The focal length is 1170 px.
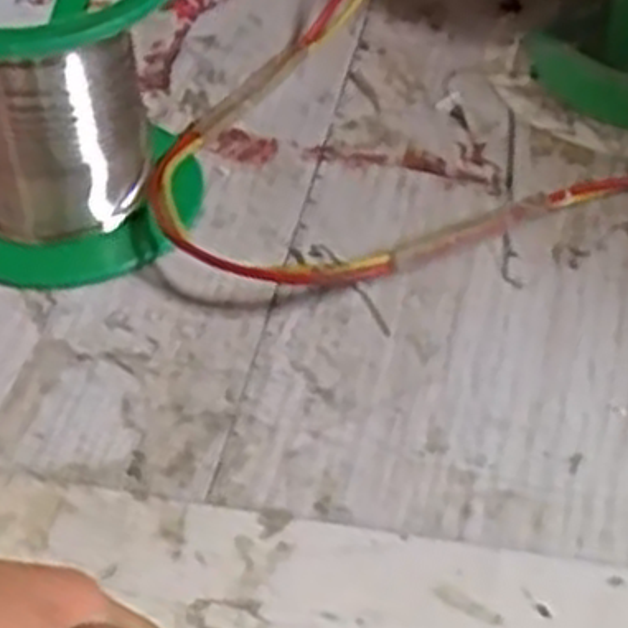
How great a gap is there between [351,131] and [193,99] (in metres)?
0.048

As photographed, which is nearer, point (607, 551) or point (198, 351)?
point (607, 551)

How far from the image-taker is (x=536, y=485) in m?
0.248

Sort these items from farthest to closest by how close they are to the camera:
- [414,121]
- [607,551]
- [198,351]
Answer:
[414,121] > [198,351] > [607,551]

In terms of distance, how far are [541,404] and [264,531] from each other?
6.9cm

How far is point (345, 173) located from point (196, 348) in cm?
7.5

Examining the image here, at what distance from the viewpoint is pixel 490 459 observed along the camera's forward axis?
25.3 cm

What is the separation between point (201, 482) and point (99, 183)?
0.090 m

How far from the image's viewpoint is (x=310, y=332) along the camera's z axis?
11.05 inches

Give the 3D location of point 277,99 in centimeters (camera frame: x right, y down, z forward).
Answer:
(-1.1, -6.3, 34.4)

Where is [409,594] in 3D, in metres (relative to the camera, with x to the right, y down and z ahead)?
(0.019, 0.055, 0.230)

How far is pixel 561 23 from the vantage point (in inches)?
14.64

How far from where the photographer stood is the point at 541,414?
0.853 ft

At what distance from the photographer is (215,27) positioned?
37.4cm

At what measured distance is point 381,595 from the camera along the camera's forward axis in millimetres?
230

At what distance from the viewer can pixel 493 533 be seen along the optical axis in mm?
240

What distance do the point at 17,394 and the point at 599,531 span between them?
0.131 m

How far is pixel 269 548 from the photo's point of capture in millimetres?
240

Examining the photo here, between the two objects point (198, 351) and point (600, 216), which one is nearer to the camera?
point (198, 351)

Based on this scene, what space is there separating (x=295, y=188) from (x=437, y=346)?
0.068 meters

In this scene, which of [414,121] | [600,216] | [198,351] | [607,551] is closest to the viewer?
[607,551]

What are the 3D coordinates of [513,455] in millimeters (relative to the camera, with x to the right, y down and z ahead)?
(44, 31, 253)

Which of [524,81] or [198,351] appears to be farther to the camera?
[524,81]
